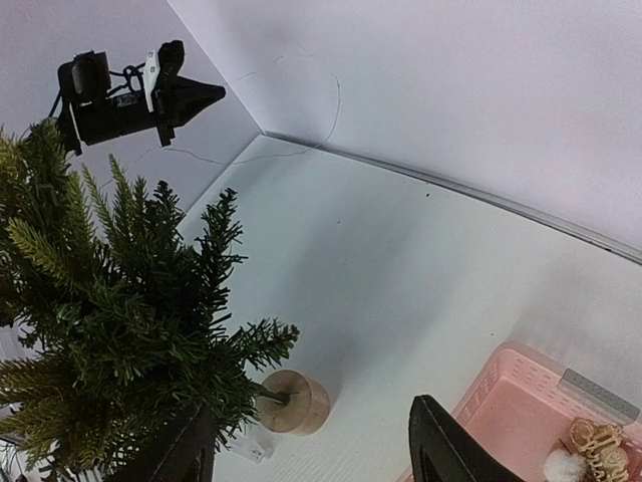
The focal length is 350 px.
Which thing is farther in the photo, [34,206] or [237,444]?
[237,444]

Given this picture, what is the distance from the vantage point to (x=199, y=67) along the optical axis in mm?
657

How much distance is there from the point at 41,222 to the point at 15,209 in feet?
0.062

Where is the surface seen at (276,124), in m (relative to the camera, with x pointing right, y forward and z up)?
(-0.085, 0.740, 0.263)

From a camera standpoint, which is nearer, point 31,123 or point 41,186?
point 41,186

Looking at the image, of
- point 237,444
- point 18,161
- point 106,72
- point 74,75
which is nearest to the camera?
point 18,161

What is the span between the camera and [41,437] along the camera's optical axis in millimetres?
116

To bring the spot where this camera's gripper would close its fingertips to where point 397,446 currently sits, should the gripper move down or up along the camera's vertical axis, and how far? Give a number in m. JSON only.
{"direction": "down", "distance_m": 0.166}

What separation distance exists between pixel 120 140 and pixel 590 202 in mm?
791

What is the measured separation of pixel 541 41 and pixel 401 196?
31.0 centimetres

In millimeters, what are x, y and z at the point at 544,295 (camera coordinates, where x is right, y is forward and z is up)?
(262, 331, -62)

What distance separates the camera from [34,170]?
0.145 metres

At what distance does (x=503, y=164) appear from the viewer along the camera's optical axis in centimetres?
39.1

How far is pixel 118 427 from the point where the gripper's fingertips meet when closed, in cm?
10.8

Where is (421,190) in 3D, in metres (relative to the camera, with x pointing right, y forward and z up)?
(0.161, 0.496, 0.077)

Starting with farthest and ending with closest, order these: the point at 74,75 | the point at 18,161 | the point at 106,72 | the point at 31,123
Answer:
the point at 31,123 → the point at 106,72 → the point at 74,75 → the point at 18,161

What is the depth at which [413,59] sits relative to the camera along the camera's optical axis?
35.3 centimetres

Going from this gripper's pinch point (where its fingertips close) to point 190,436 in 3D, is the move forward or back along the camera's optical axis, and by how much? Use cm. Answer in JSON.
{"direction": "back", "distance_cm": 1.9}

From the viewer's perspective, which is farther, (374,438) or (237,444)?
(237,444)

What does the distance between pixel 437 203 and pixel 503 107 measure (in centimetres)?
17.8

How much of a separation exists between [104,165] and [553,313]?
0.782 m

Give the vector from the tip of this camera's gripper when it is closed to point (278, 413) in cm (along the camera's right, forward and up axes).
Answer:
(-3.9, 25.6, -13.7)

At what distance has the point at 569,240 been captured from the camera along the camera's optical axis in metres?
0.347

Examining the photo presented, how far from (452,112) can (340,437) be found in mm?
408

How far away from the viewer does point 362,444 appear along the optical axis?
0.333 metres

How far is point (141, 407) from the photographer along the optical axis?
0.137 metres

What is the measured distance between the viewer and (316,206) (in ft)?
1.897
